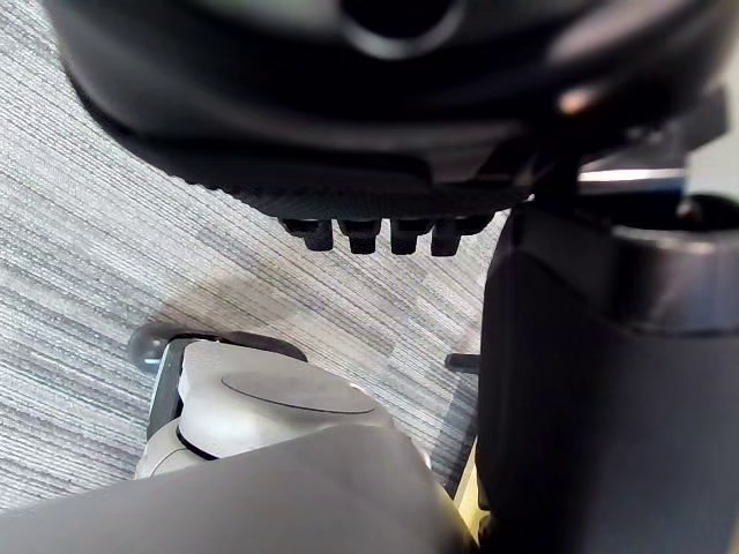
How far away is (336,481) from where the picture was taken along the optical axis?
0.261ft

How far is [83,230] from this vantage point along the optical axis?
35.2 centimetres

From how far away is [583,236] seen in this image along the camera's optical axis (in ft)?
0.15

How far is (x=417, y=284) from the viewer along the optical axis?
1.727 feet

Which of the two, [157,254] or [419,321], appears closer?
[157,254]

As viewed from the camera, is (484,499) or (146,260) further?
(146,260)

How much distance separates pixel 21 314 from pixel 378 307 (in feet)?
1.25

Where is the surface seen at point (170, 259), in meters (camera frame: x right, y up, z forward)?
(-0.235, 0.039, 0.382)

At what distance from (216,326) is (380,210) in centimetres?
38.6

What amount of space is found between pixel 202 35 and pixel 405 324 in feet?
1.60

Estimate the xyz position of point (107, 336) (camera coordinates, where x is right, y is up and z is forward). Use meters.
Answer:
(-0.288, -0.044, 0.361)

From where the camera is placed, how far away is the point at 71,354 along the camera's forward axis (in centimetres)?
34.9

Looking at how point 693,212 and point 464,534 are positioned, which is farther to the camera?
point 464,534

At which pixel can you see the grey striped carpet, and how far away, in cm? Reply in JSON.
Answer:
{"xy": [126, 230], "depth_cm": 36.6}

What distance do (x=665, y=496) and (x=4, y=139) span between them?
20.47 inches

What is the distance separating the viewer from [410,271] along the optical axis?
52.1cm

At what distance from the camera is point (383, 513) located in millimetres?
72

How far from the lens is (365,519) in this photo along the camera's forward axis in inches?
2.70
